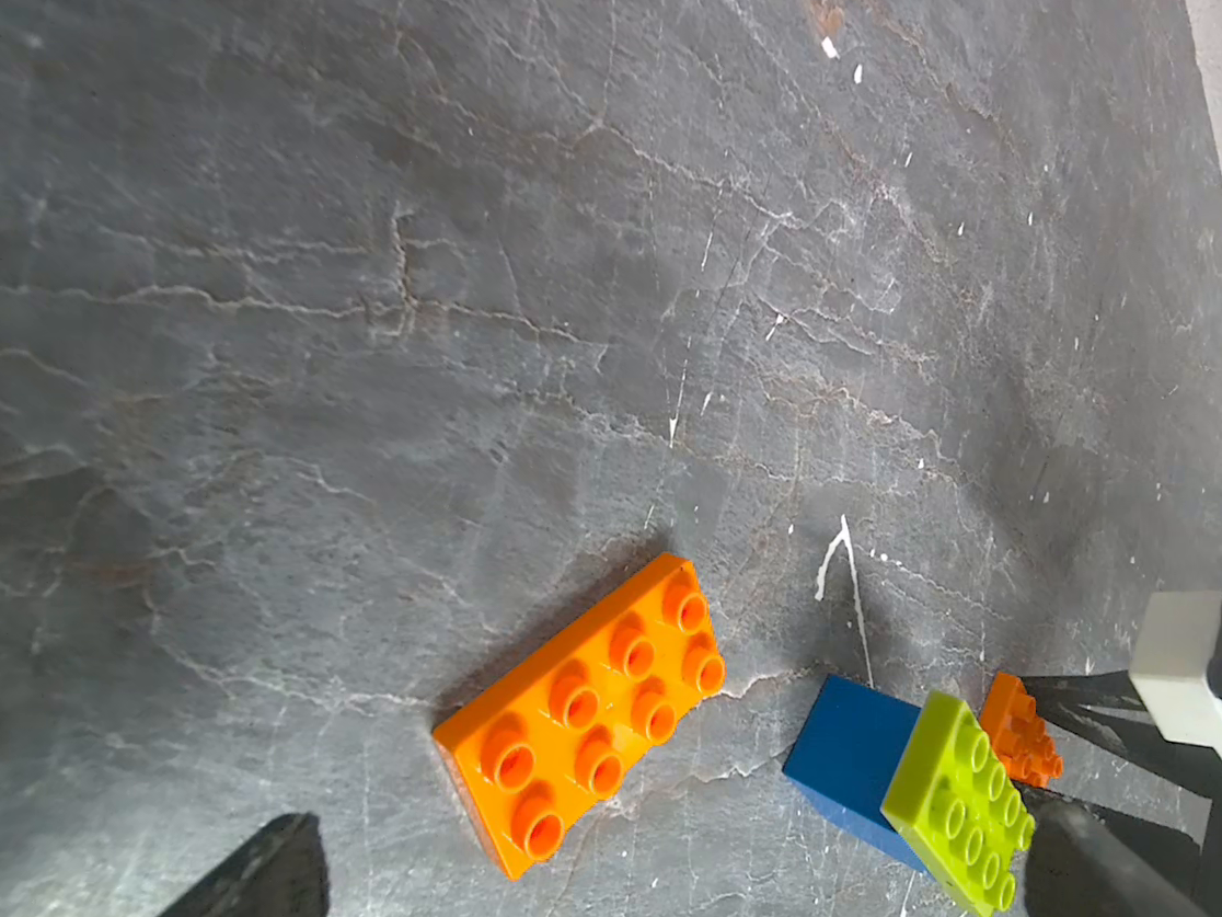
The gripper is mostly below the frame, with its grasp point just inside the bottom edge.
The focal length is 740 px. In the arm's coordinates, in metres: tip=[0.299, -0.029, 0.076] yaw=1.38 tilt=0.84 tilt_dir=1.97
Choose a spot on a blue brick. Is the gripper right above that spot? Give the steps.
Blue brick: at (849, 756)
Going straight down, the gripper lands at: (469, 728)
Error right in the image ≈ 0.111 m
Error up in the image ≈ -0.036 m
Image right, in the arm's axes = (cos(yaw), sin(yaw)) = (cos(1.38), sin(1.38)) = (0.190, 0.982)
Image up, in the arm's axes = (-sin(yaw), cos(yaw)) = (-0.982, 0.190)
Move = error right × image right + error up × image up = 0.111 × (0.190, 0.982) + (-0.036) × (-0.982, 0.190) = (0.056, 0.102) m
Target = tip + move = (0.299, -0.029) + (0.056, 0.102) = (0.355, 0.073) m
Length of the move = √(0.056² + 0.102²) = 0.116 m
Lined up (within 0.02 m)? 0.116 ≥ 0.02, so no
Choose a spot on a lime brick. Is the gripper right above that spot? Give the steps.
Lime brick: at (958, 800)
Going straight down, the gripper lands at: (469, 728)
Error right in the image ≈ 0.111 m
Error up in the image ≈ -0.036 m
Image right, in the arm's axes = (cos(yaw), sin(yaw)) = (cos(1.38), sin(1.38)) = (0.190, 0.982)
Image up, in the arm's axes = (-sin(yaw), cos(yaw)) = (-0.982, 0.190)
Move = error right × image right + error up × image up = 0.111 × (0.190, 0.982) + (-0.036) × (-0.982, 0.190) = (0.056, 0.102) m
Target = tip + move = (0.299, -0.029) + (0.056, 0.102) = (0.355, 0.073) m
Length of the move = √(0.056² + 0.102²) = 0.116 m
Lined up (within 0.02 m)? 0.116 ≥ 0.02, so no
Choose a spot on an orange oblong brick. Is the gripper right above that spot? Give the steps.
Orange oblong brick: at (580, 718)
Going straight down, the gripper lands at: (469, 728)
Error right in the image ≈ 0.022 m
Error up in the image ≈ -0.003 m
Image right, in the arm's axes = (cos(yaw), sin(yaw)) = (cos(1.38), sin(1.38)) = (0.190, 0.982)
Image up, in the arm's axes = (-sin(yaw), cos(yaw)) = (-0.982, 0.190)
Move = error right × image right + error up × image up = 0.022 × (0.190, 0.982) + (-0.003) × (-0.982, 0.190) = (0.007, 0.021) m
Target = tip + move = (0.299, -0.029) + (0.007, 0.021) = (0.306, -0.008) m
Length of the move = √(0.007² + 0.021²) = 0.022 m
Lined up (within 0.02 m)? 0.022 ≥ 0.02, so no
